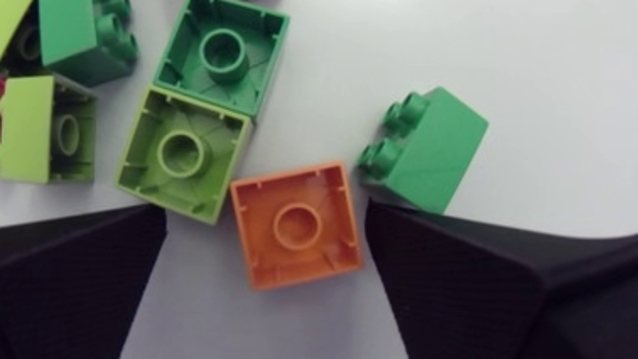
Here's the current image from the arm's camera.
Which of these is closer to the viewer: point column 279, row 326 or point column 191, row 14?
point column 191, row 14
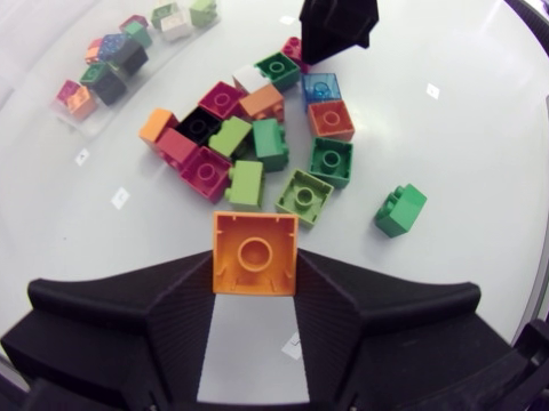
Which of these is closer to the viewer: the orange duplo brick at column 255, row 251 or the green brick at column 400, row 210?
orange duplo brick
